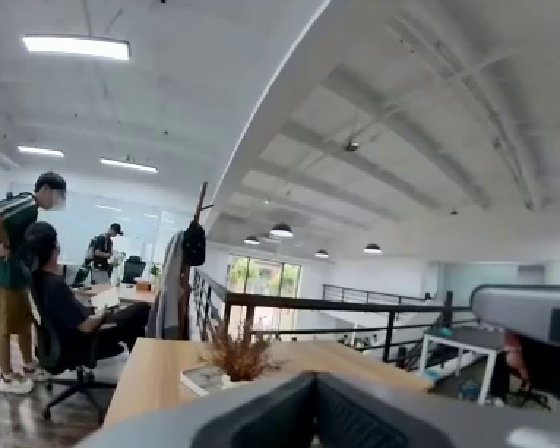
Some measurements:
**Question:** Is the point at column 478, row 167 more than 21 ft from where the picture was taken?
**Answer:** no

**Question:** Can you tell me whether the point at column 386, row 65 or the black railing at column 312, row 305 is closer to the camera? If something is missing from the image, reply can't see it.
**Answer:** black railing at column 312, row 305

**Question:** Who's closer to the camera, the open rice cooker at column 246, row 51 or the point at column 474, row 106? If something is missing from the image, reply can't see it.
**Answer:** can't see it

**Question:** From where this photo was taken, how far away is the point at column 477, row 246? [feet]
**Answer:** 14.9

